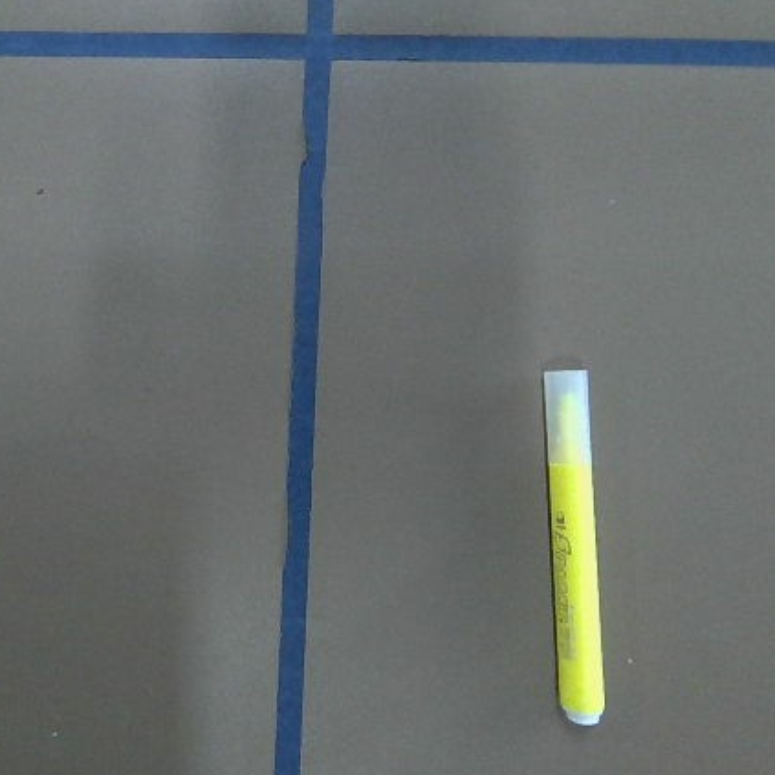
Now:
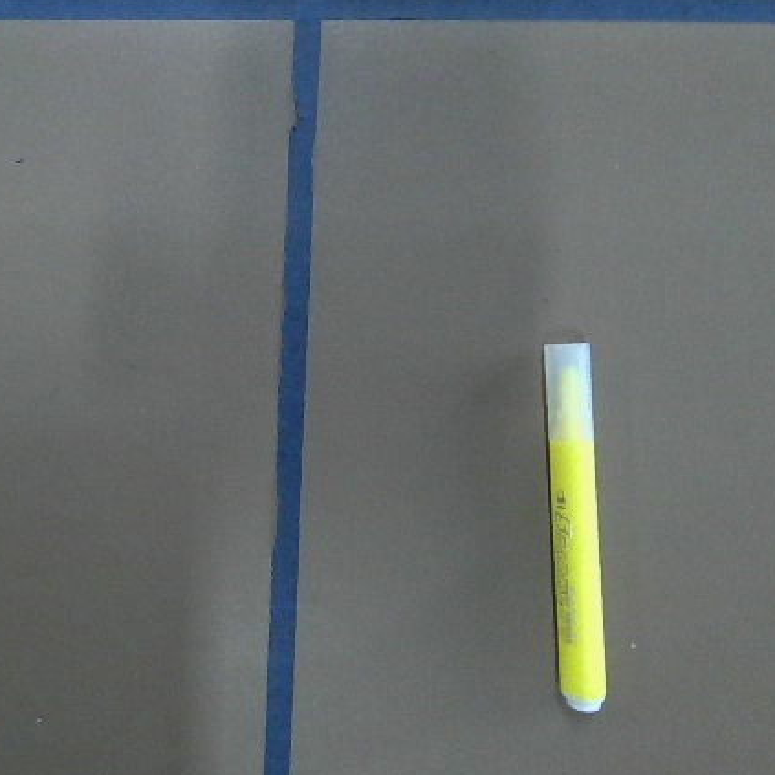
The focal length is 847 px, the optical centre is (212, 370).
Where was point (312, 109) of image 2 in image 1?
[322, 144]
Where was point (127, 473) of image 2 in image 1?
[142, 493]
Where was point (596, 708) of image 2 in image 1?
[594, 721]
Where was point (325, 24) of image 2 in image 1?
[334, 64]
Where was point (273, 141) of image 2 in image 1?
[285, 175]
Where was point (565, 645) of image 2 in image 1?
[565, 661]
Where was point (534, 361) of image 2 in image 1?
[533, 386]
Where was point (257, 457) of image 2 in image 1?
[268, 477]
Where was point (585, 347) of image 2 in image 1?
[583, 374]
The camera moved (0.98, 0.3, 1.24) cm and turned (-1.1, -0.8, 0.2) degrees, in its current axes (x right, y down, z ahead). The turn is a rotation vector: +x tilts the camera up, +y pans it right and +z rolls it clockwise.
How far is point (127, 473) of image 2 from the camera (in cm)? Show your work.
Match in image 1: (142, 493)
Lens distortion: small
Without the rotation = (142, 493) rotated by (1.1, 0.8, -0.2) degrees = (154, 477)
Parallax in x = 154 - 127 = 27 px
Pixels from centre = 154 - 212 = -58 px
Depth = (focal length × move right - pixels from centre × move ahead) / parallax = (847 × 0.98 - (-58) × 1.24) / 27 = (830.06 - (-71.92)) / 27 = 901.98 / 27 = 33.4 cm
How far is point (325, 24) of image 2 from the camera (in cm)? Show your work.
Match in image 1: (334, 64)
Lens distortion: small
Without the rotation = (334, 64) rotated by (1.1, 0.8, -0.2) degrees = (346, 44)
Parallax in x = 346 - 325 = 21 px
Pixels from centre = 346 - 212 = 134 px
Depth = (focal length × move right - pixels from centre × move ahead) / parallax = (847 × 0.98 - 134 × 1.24) / 21 = (830.06 - 166.16) / 21 = 663.9 / 21 = 31.6 cm
